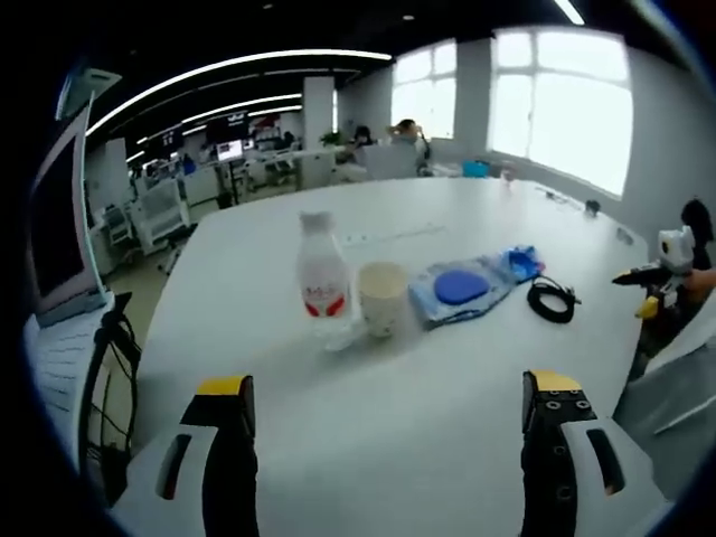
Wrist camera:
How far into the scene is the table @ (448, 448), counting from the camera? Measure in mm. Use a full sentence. In this image, the depth of the table @ (448, 448) is roughly 186 millimetres.
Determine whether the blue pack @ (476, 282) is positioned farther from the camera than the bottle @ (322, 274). yes
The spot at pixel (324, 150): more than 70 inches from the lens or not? yes
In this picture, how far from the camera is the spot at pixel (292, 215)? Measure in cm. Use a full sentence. In this image, the depth of the spot at pixel (292, 215) is roughly 70.7 centimetres.
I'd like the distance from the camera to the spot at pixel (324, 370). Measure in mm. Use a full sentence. From the lens, the spot at pixel (324, 370) is about 265 millimetres away.
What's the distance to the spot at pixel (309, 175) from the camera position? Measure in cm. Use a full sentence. The estimated depth of the spot at pixel (309, 175) from the camera is 278.7 centimetres.
